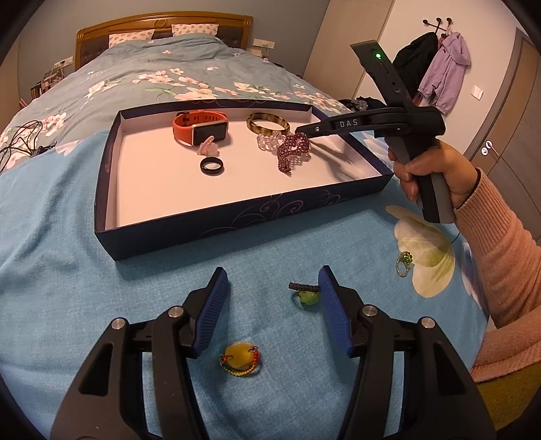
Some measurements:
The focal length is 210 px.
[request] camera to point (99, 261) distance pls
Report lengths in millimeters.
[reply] Depth: 103 mm.
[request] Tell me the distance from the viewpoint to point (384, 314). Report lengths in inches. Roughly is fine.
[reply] 3 in or so.
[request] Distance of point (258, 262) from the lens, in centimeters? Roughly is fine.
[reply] Maybe 14 cm.
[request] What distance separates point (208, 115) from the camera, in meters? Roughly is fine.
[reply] Approximately 0.23 m.
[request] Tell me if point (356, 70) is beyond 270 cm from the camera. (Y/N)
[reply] N.
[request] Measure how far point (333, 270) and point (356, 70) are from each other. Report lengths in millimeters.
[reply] Straight line: 2184 mm.
